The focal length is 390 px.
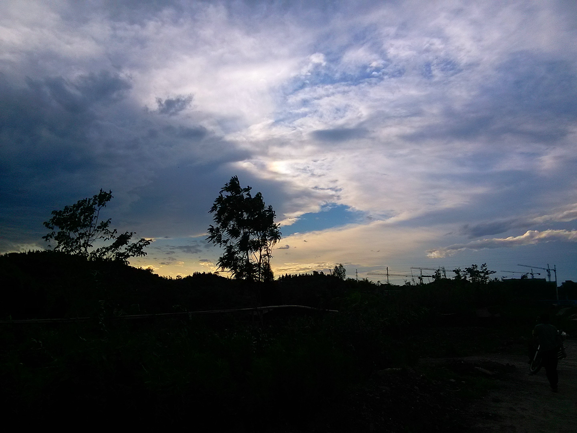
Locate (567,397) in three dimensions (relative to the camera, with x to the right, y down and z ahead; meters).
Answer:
(5.06, 3.27, 7.04)

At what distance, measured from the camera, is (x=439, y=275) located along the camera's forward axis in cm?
2772

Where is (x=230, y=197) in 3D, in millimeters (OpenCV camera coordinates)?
(-2434, -778, 16312)

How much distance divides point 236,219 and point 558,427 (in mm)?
12685

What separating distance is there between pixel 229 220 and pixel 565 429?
1297cm

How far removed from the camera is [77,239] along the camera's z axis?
410 inches

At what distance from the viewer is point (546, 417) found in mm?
5871

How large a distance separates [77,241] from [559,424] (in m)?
10.9

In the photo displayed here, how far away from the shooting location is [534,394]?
7305mm

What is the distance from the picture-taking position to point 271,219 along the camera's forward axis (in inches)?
647

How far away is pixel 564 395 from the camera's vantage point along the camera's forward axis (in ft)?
23.6

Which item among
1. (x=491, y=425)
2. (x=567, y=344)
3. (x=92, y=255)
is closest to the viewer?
(x=491, y=425)

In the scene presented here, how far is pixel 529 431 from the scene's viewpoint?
5223 millimetres

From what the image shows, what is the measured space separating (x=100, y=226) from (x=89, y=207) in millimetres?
601

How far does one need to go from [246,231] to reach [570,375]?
11.4 metres

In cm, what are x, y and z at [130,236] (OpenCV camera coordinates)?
(-458, 58, 1124)

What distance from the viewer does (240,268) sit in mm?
15930

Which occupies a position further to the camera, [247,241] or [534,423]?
[247,241]

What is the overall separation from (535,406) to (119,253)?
1015cm

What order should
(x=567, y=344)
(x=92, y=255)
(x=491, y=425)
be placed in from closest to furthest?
(x=491, y=425), (x=92, y=255), (x=567, y=344)

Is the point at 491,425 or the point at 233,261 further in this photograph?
the point at 233,261

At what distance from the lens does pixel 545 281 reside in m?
36.2
